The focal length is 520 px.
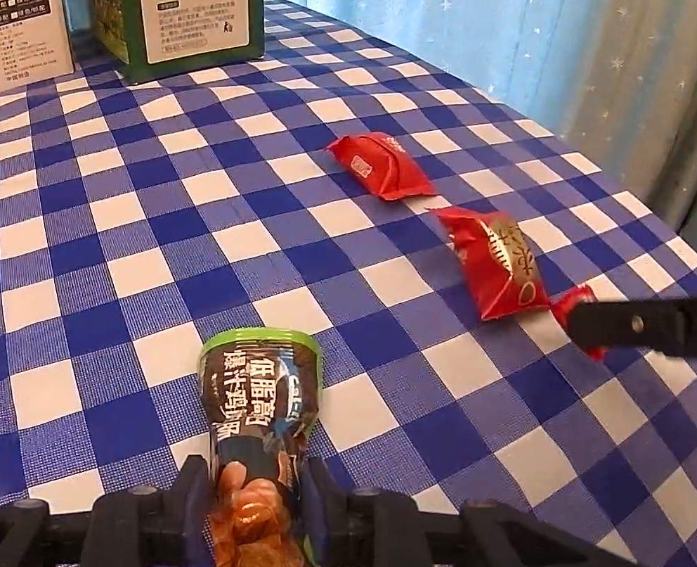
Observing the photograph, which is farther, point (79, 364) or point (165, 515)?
point (79, 364)

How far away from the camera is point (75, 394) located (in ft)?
0.62

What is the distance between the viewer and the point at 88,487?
161 millimetres

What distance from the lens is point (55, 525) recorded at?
0.08 meters

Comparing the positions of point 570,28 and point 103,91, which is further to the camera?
point 570,28

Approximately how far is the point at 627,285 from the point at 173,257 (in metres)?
0.26

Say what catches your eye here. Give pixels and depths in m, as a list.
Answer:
- chicken snack pouch (262,429): 0.157 m

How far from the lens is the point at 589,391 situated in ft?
0.74

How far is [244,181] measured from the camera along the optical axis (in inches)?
12.12

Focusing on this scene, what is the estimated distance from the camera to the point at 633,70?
96.2cm

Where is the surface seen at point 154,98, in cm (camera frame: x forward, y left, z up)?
(37.6, 14.7, 14.9)

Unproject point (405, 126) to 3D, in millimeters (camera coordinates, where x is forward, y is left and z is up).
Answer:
(385, -45, 119)

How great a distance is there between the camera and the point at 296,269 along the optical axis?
0.847 feet

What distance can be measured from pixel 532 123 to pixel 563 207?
0.13 meters

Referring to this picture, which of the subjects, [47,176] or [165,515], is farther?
[47,176]

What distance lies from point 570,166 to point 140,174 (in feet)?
1.04

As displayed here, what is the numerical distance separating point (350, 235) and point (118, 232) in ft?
0.41

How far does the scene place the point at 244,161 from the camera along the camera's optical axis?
32.4 cm
